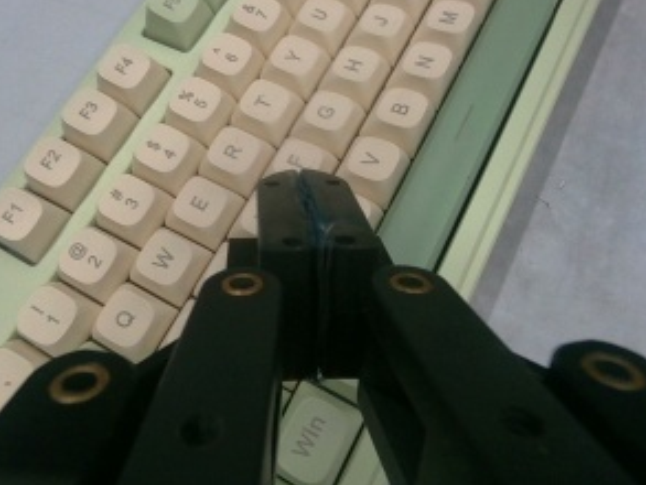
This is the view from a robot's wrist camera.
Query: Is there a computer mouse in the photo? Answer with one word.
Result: No
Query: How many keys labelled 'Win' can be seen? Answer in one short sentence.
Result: There is one key labelled 'Win'.
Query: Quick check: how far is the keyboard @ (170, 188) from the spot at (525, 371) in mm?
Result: 108 millimetres
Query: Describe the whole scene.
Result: A light green keyboard with mostly cream keycaps lies at an angle on a pale grey surface. A black gripper reaches in from the bottom of the view, with its closed jaws over the keys.
